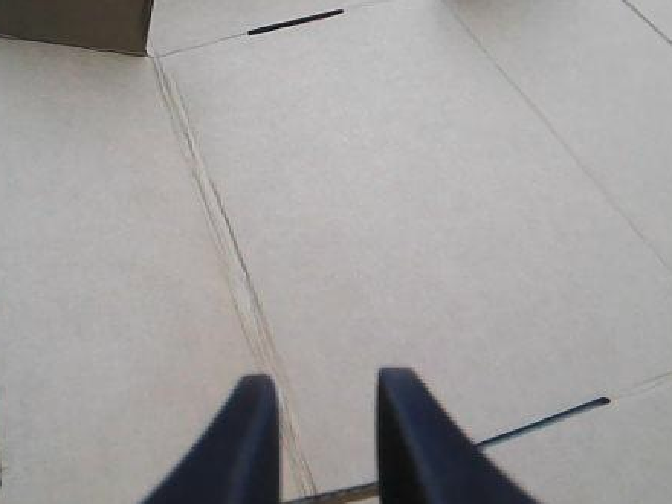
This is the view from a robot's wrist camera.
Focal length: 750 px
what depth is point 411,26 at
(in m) 0.444 meters.
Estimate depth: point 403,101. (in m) 0.401 meters.
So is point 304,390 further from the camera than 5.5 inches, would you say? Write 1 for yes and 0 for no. 1
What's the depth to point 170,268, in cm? 33.3 centimeters.
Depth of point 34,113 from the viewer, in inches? 15.8 inches.
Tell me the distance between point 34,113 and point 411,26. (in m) 0.219 meters.
